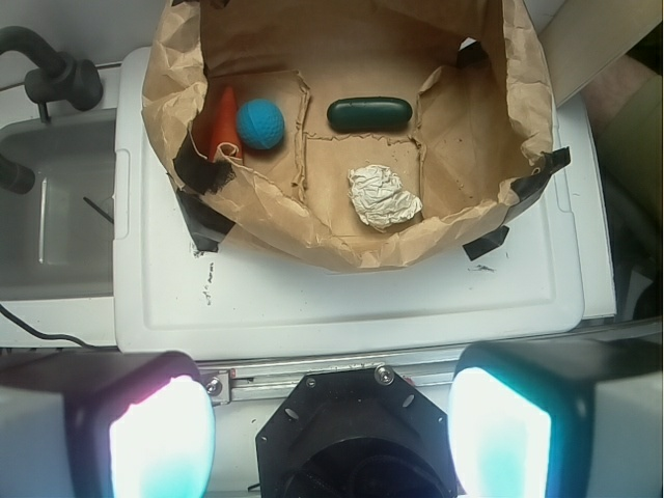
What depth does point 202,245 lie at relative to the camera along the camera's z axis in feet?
0.979

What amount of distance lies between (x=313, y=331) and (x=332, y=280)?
0.150 feet

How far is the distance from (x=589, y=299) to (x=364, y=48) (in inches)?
11.61

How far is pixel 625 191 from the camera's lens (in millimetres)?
294

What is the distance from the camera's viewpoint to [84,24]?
31.0 cm

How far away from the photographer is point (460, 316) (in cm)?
28.5

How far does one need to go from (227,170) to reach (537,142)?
16.6 cm

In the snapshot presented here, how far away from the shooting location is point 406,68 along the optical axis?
299 mm

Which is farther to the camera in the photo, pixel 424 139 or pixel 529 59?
pixel 424 139

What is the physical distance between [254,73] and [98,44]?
18.2cm

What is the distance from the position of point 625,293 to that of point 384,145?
0.840ft

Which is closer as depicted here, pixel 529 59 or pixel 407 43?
pixel 529 59

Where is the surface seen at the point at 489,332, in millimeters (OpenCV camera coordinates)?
(146, 66, 283)

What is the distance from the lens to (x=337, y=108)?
0.288 metres

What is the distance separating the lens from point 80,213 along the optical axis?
1.066 ft

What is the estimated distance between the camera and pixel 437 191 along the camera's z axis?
0.284m

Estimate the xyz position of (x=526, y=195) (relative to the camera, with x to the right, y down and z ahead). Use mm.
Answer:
(112, -31, 177)

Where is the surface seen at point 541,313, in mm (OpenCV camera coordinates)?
(193, 51, 283)

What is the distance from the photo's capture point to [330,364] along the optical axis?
28.5cm

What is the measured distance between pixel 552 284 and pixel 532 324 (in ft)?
0.127
